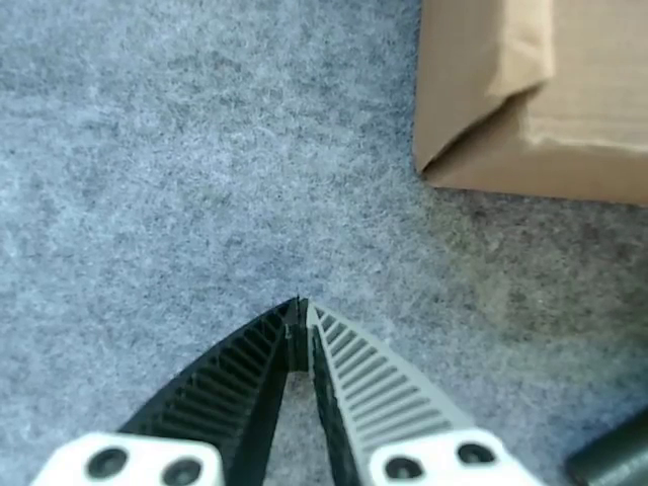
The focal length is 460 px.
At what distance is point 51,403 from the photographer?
0.411 ft

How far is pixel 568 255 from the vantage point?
0.122m

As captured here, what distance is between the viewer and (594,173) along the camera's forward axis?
79mm

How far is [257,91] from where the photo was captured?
12.4 centimetres

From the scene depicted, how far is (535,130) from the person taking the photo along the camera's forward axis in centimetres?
6.1

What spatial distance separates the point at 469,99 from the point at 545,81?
1.5 centimetres

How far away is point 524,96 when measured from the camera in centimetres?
6.1

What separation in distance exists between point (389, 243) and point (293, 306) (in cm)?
3.1

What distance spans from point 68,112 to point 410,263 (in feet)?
0.336

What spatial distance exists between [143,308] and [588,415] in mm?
123

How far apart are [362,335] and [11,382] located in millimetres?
99

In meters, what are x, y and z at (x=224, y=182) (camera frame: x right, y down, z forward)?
(-0.027, -0.016, 0.124)

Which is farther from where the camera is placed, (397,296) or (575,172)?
(397,296)

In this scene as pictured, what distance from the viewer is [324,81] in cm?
12.4

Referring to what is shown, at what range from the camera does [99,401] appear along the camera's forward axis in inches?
4.91

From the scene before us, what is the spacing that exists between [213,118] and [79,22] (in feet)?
0.150

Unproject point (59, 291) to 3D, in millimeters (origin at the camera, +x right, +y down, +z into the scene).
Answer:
(-72, 13, 125)

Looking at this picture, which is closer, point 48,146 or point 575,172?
point 575,172

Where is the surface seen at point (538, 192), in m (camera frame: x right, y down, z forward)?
(0.052, -0.012, 0.112)

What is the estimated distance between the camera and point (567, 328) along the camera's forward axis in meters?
0.122
